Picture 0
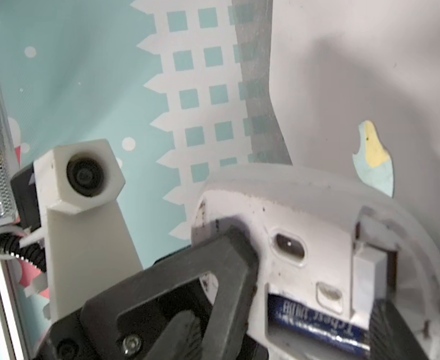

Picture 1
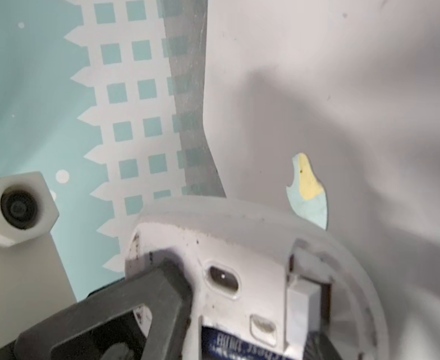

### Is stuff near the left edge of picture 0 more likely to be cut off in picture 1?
Yes.

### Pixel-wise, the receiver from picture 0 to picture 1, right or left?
Left.

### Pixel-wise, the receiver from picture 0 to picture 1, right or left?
Left.

